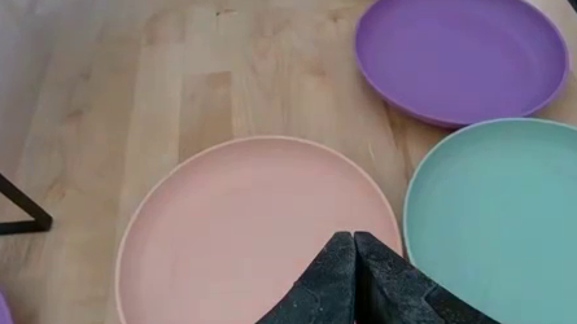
<question>Depth reading at the point at (x=355, y=58) (cm)? Format: JSON</question>
<answer>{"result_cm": 38.8}</answer>
<question>camera to the peach plate at (x=237, y=232) distance pls
[cm] Format: JSON</question>
<answer>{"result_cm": 32.4}</answer>
<question>Say which is more distant from the camera: the point at (x=205, y=109) or the mint green plate at (x=560, y=232). Format: JSON</question>
<answer>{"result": "point at (x=205, y=109)"}</answer>
<question>Give me the range from the camera to the point at (x=573, y=191). [cm] Format: JSON</question>
<answer>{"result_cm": 31.6}</answer>
<question>Less than 74 cm from the camera: is that where the point at (x=224, y=245) is? Format: JSON</question>
<answer>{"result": true}</answer>
<question>Report the depth value at the point at (x=444, y=237). [cm] Format: JSON</question>
<answer>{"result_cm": 30.2}</answer>
<question>Let me know the depth of the point at (x=550, y=114). [cm] Format: JSON</question>
<answer>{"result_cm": 36.1}</answer>
